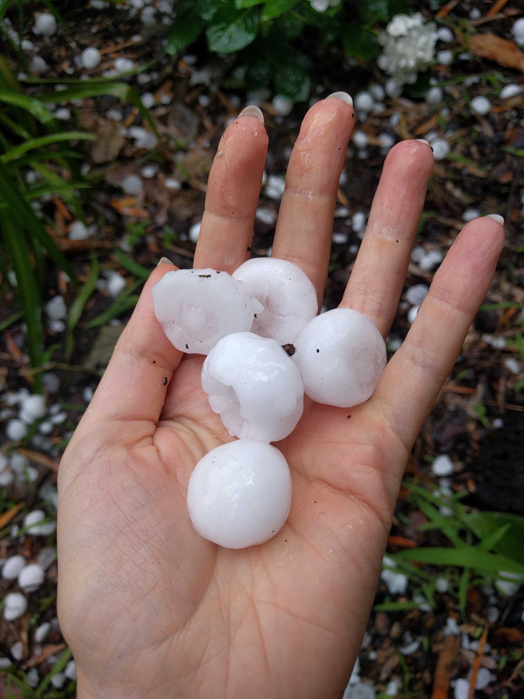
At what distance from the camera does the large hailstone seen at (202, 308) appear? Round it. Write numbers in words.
Twenty-one centimetres
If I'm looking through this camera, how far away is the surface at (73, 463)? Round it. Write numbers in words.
Twenty centimetres
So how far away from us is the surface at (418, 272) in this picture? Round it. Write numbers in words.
Thirty centimetres
